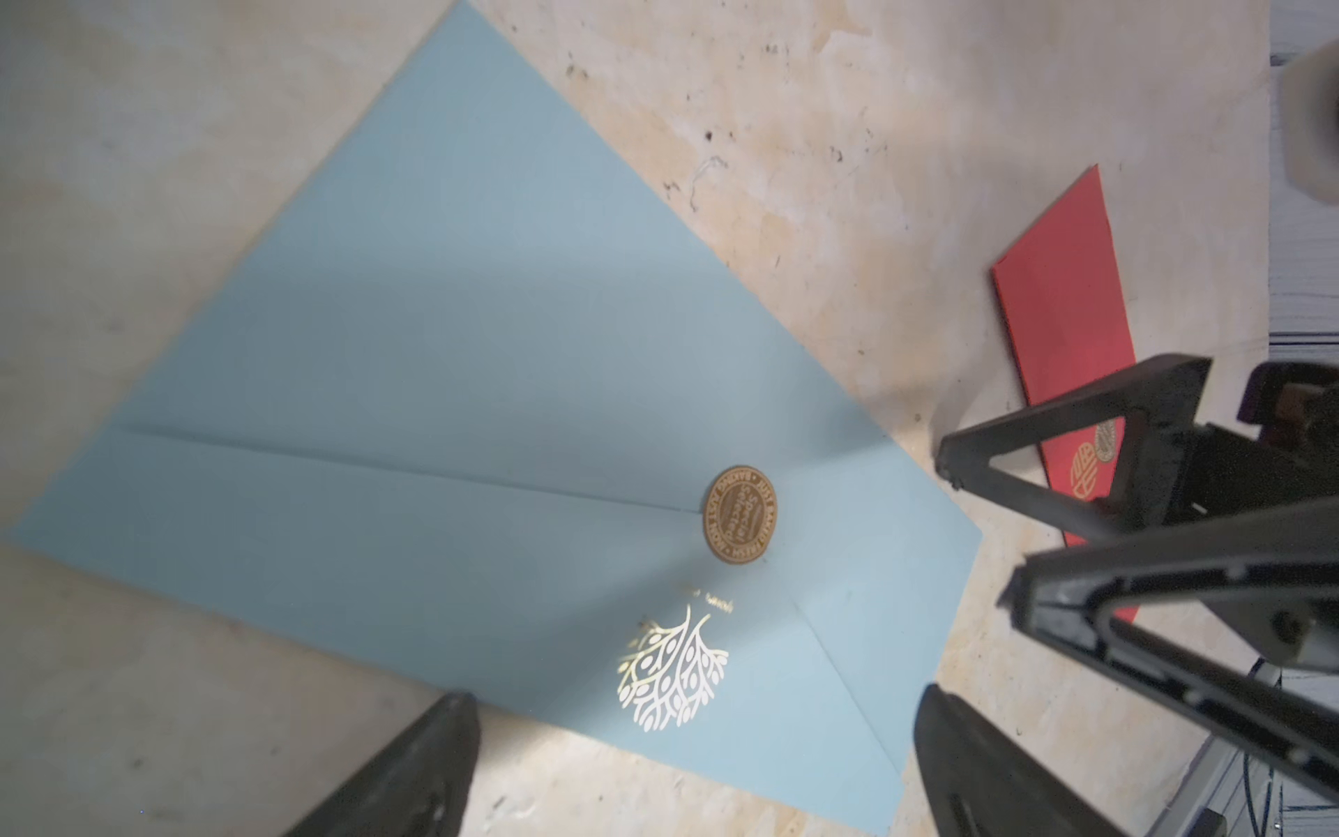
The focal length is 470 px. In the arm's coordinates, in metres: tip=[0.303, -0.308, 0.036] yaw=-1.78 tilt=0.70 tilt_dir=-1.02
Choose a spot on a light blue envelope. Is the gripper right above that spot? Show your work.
Light blue envelope: at (508, 363)
Spot straight below the gripper: (642, 668)
Gap right in the image ≈ -0.030 m
Gap up in the image ≈ 0.065 m
Image right, in the arm's axes = (cos(yaw), sin(yaw)) = (cos(-1.78), sin(-1.78)) = (-0.208, -0.978)
Image up, in the arm's axes = (-sin(yaw), cos(yaw)) = (0.978, -0.208)
Move = gap right × image right + gap up × image up = -0.030 × (-0.208, -0.978) + 0.065 × (0.978, -0.208) = (0.070, 0.016) m
Goal = tip + move = (0.303, -0.308) + (0.070, 0.016) = (0.373, -0.292) m
Length of the move = √(0.070² + 0.016²) = 0.072 m
Lined up (within 0.02 m)? 0.072 ≥ 0.02, so no
